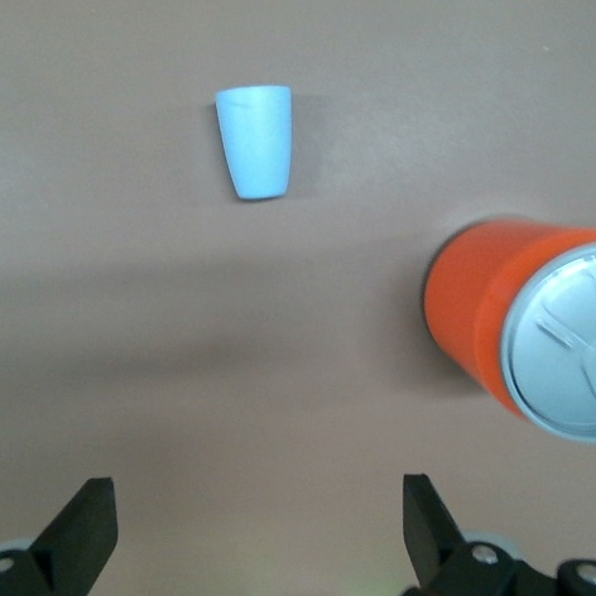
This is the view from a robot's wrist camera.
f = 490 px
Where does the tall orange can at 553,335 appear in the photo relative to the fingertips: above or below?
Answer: above
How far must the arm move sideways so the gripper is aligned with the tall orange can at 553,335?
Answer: 21.8 cm to the right
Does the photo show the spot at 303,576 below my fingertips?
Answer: yes
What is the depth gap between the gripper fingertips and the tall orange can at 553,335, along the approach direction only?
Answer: 21.8 cm
